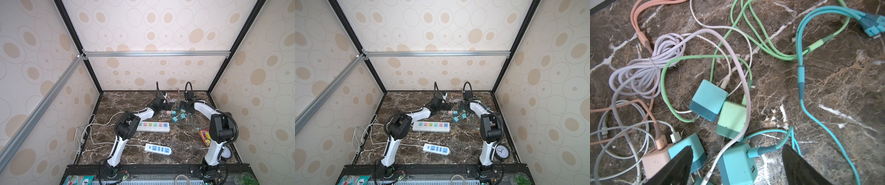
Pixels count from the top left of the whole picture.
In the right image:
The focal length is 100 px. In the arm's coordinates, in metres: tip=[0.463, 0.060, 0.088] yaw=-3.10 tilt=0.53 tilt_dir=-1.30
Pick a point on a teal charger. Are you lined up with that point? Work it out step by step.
Teal charger: at (738, 165)
Where the gripper would land: (739, 140)
Error right in the picture ≈ -0.002 m
Error up in the picture ≈ -0.036 m
Picture right, in the arm's axes = (cos(yaw), sin(yaw)) = (cos(-3.10), sin(-3.10)) = (-0.999, -0.042)
Picture up, in the arm's axes = (-sin(yaw), cos(yaw)) = (0.042, -0.999)
Move = error right × picture right + error up × picture up = -0.002 × (-0.999, -0.042) + (-0.036) × (0.042, -0.999) = (0.000, 0.036) m
Target = tip + move = (0.463, 0.060) + (0.000, 0.036) = (0.463, 0.096) m
Length of the move = √(0.000² + 0.036²) = 0.036 m
Lined up (within 0.02 m)? 0.036 ≥ 0.02, so no
